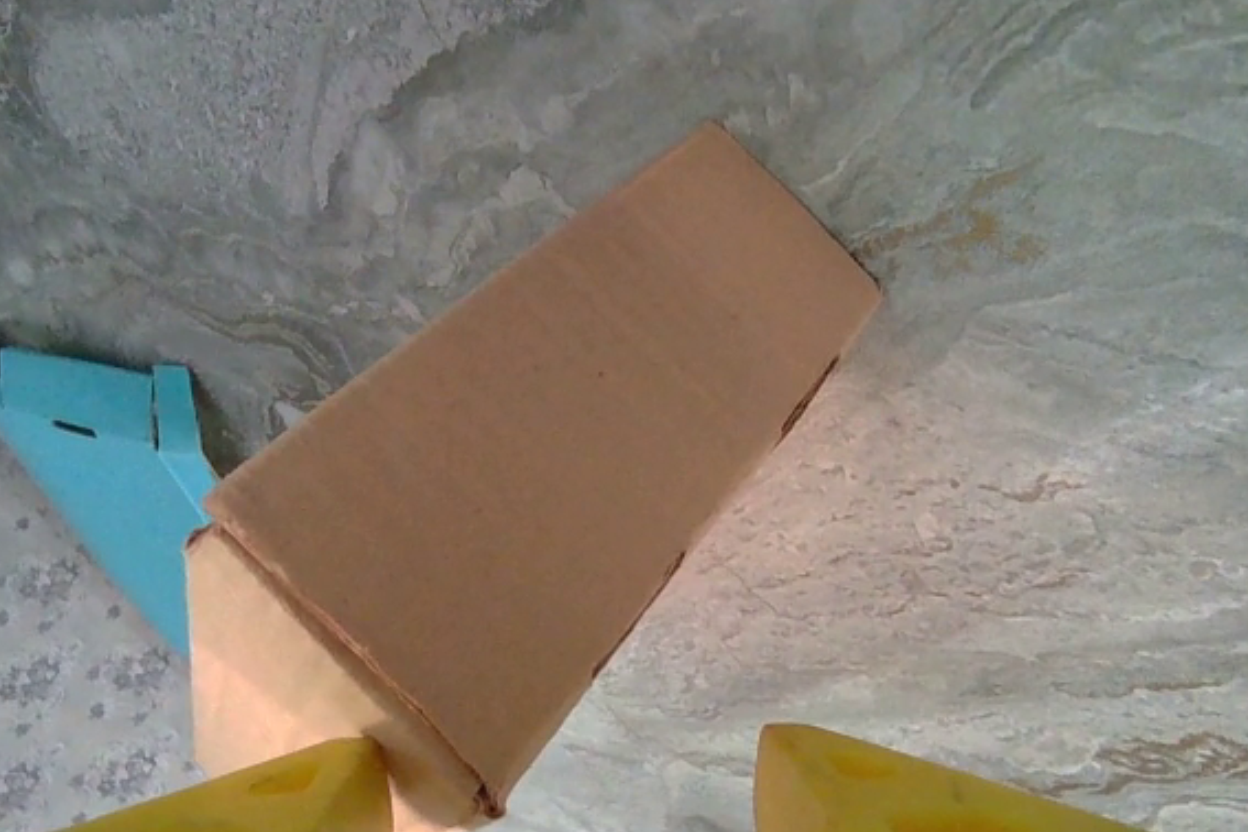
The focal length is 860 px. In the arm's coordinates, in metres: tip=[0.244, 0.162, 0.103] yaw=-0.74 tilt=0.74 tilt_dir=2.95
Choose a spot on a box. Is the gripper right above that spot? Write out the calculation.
Box: at (542, 467)
Spot straight below the gripper: (899, 342)
Gap right in the picture ≈ -0.019 m
Gap up in the picture ≈ 0.019 m (measured parallel to the ground, though from here the point appears below the landing spot)
Picture right, in the arm's axes = (cos(yaw), sin(yaw)) = (cos(-0.74), sin(-0.74)) = (0.738, -0.674)
Picture up, in the arm's axes = (-sin(yaw), cos(yaw)) = (0.674, 0.738)
Move = gap right * picture right + gap up * picture up = -0.019 * (0.738, -0.674) + 0.019 * (0.674, 0.738) = (-0.001, 0.027) m
New position = tip + move = (0.244, 0.162) + (-0.001, 0.027) = (0.243, 0.189) m
Distance to move = sqrt((-0.001)^2 + 0.027^2) = 0.027 m
Lined up (within 0.02 m)? 0.027 >= 0.02, so no
